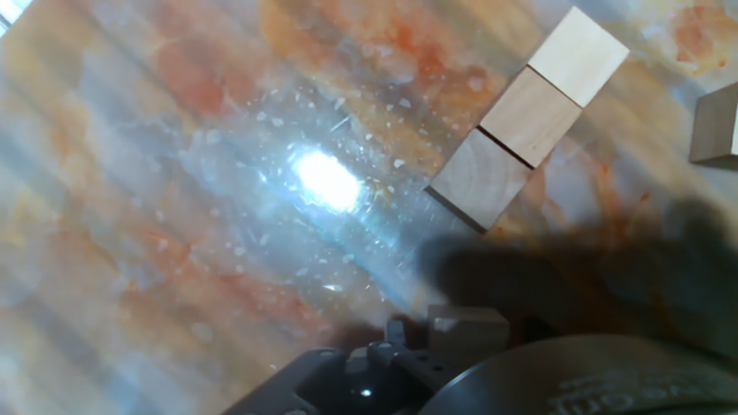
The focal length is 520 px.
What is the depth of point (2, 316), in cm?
23.6
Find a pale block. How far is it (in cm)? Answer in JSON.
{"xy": [477, 183], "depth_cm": 20.7}
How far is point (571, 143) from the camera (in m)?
0.238
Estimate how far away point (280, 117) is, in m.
0.238
